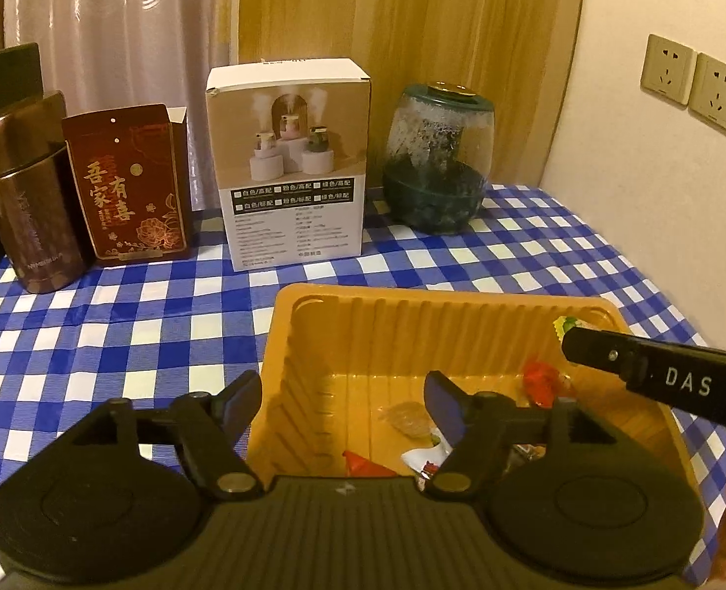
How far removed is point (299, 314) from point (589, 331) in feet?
0.574

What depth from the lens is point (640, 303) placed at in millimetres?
373

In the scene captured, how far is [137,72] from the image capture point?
870 mm

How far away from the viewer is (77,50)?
0.700 metres

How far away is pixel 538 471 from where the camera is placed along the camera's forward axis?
6.0 cm

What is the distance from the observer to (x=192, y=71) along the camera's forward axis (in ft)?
3.057

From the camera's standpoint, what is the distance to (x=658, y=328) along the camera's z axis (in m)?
0.341

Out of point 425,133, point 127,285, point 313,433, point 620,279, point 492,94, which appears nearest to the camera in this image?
point 313,433

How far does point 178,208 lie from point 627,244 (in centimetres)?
59.5

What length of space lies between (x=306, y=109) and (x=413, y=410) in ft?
0.799

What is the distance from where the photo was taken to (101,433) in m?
0.070

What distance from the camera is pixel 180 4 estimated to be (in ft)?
2.468

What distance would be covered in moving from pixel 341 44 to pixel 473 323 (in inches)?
13.24

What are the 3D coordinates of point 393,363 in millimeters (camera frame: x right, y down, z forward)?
(22, 50, 270)

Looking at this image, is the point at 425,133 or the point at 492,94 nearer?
the point at 425,133

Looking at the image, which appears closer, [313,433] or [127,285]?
[313,433]

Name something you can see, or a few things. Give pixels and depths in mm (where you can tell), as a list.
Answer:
- dark red box [130,182]: 278 mm
- blue checked cloth [108,321]: 274 mm
- white packet [423,461]: 198 mm
- brown flask [27,197]
- orange tray [275,349]: 204 mm
- red wrapper [364,463]: 194 mm

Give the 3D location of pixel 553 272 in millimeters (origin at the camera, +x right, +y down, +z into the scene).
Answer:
(229, -26, 400)
